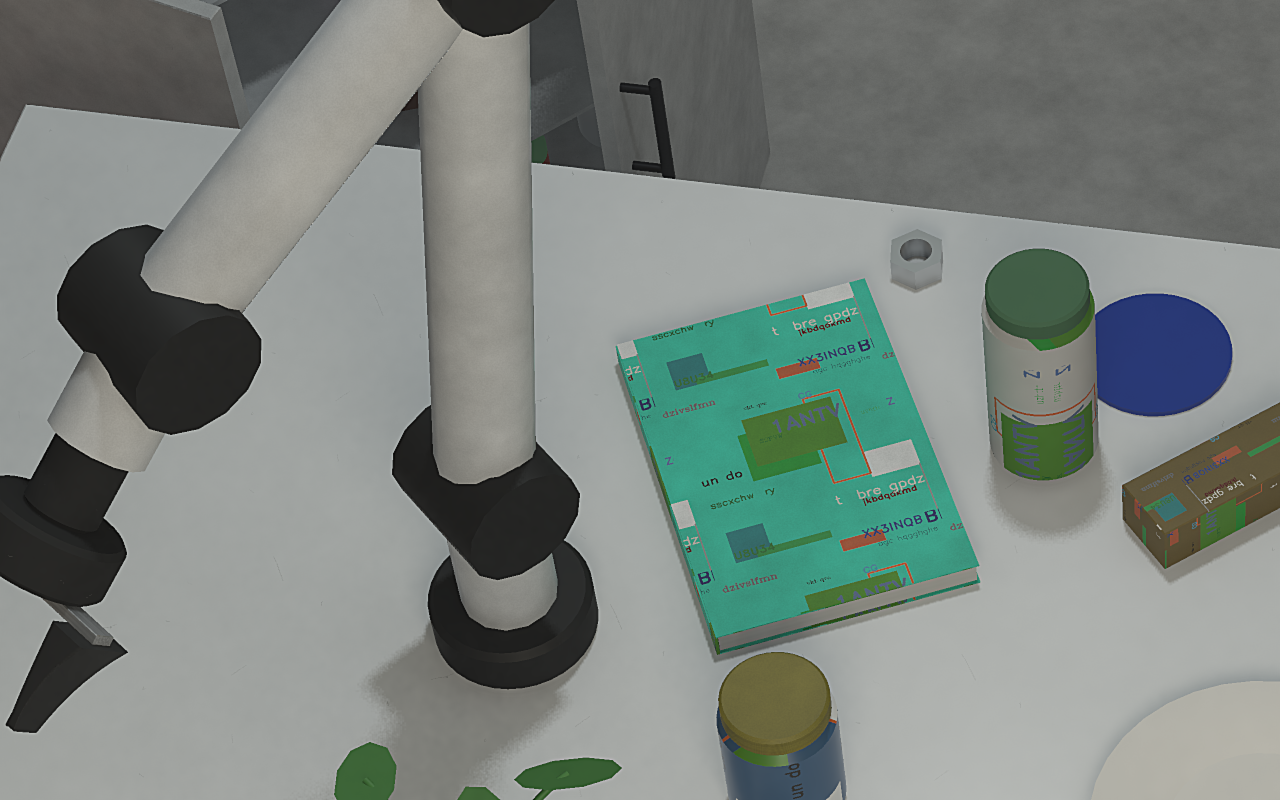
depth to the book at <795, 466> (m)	2.4
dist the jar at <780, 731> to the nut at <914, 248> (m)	0.5
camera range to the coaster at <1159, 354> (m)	2.5
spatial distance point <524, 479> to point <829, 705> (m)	0.2
